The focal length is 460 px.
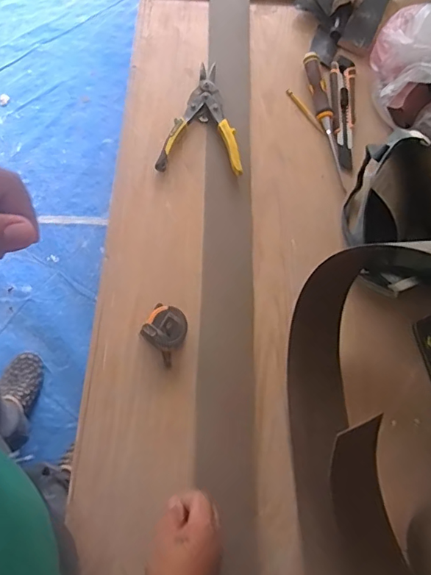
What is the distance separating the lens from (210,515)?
21.31 inches

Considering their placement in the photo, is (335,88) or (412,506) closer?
(412,506)

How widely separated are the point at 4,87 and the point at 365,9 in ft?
4.043

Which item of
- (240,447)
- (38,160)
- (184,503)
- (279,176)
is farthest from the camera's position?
(38,160)

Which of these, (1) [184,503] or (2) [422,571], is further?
(2) [422,571]

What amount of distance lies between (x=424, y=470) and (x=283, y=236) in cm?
37.6

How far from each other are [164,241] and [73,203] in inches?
32.25

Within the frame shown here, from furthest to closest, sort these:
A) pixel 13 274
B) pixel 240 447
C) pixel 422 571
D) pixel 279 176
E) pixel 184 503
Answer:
pixel 13 274, pixel 279 176, pixel 240 447, pixel 422 571, pixel 184 503

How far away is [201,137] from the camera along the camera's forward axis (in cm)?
80.0

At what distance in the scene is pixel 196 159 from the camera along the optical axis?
787mm

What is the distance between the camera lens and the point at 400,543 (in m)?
0.674

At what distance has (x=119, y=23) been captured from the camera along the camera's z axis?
163.8 centimetres

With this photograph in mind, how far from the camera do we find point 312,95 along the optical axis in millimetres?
835

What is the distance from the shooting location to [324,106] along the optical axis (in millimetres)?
829

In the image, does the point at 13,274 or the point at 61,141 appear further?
the point at 61,141

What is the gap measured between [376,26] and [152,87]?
0.465 metres

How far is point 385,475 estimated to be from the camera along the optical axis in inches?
28.23

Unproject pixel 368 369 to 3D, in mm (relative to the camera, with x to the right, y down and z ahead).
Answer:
(225, 117, 752)

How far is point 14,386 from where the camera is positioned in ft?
4.073

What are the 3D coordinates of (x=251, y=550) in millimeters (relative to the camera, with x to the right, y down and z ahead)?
(41, 331, 665)

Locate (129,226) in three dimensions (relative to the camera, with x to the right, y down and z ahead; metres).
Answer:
(-0.143, -0.102, 0.749)

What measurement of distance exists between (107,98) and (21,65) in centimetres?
36.1

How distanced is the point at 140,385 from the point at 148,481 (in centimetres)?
12.2
